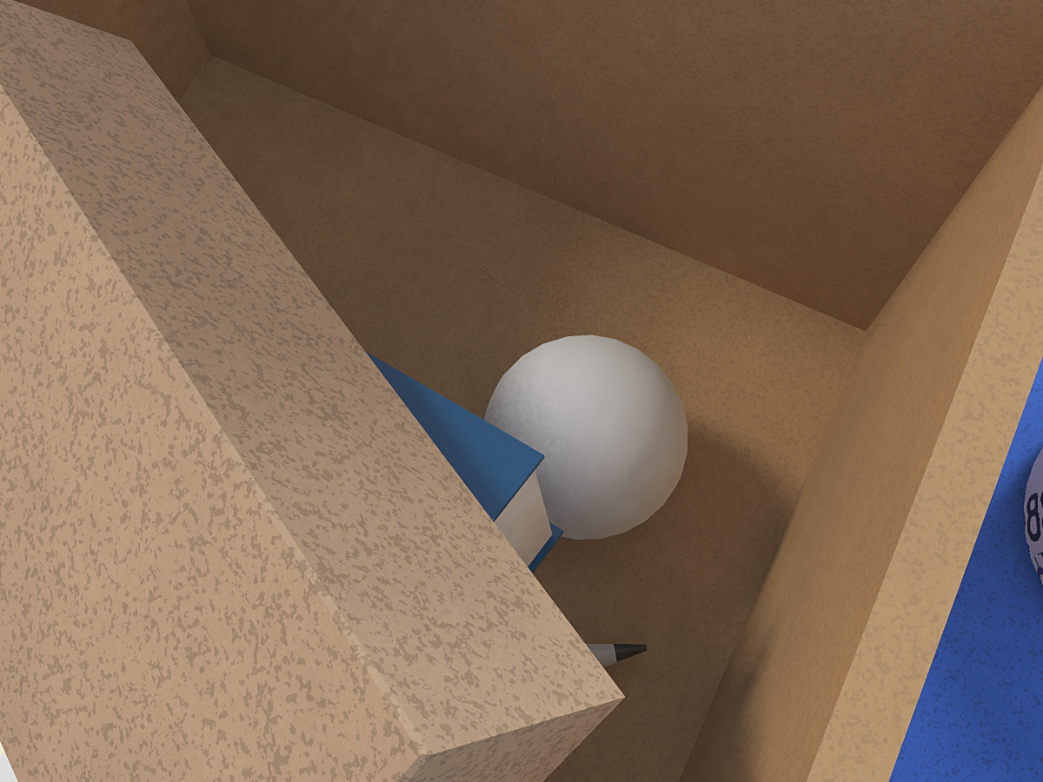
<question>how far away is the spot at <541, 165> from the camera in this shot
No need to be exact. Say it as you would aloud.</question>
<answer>thirty-seven centimetres</answer>
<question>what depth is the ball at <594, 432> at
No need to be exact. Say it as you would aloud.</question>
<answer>thirty centimetres</answer>
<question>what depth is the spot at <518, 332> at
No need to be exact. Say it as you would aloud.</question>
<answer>thirty-eight centimetres</answer>
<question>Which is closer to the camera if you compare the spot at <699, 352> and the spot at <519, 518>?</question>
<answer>the spot at <519, 518></answer>
